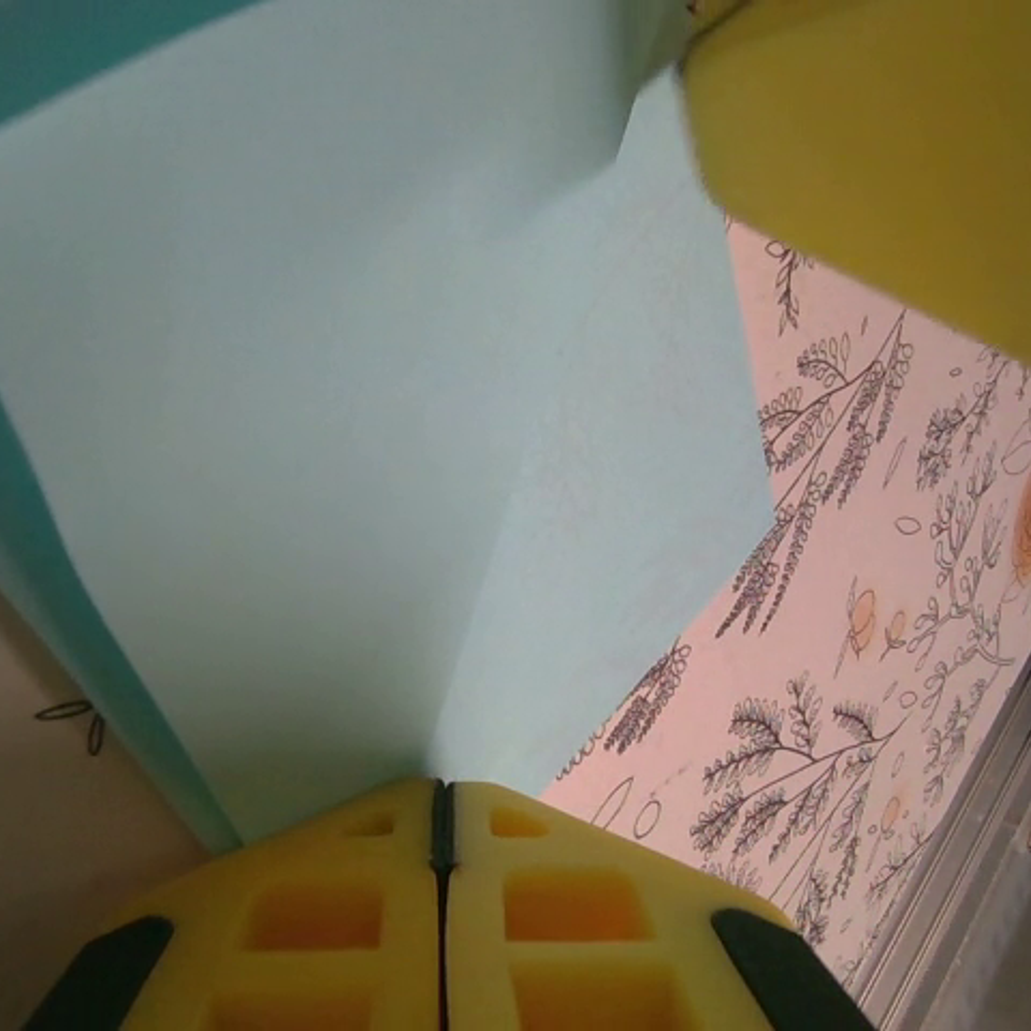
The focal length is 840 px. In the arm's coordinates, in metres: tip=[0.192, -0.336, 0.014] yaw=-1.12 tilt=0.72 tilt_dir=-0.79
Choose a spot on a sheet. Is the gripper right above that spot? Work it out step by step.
Sheet: at (310, 430)
Going straight down, the gripper lands at: (429, 815)
Gap right in the image ≈ -0.015 m
Gap up in the image ≈ 0.045 m
Image right, in the arm's axes = (cos(yaw), sin(yaw)) = (cos(-1.12), sin(-1.12)) = (0.436, -0.900)
Image up, in the arm's axes = (-sin(yaw), cos(yaw)) = (0.900, 0.436)
Move = gap right · image right + gap up · image up = -0.015 · (0.436, -0.900) + 0.045 · (0.900, 0.436) = (0.034, 0.033) m
Goal = tip + move = (0.192, -0.336) + (0.034, 0.033) = (0.226, -0.303) m
Distance to move = √(0.034² + 0.033²) = 0.047 m
Lined up (within 0.02 m)? 0.047 ≥ 0.02, so no
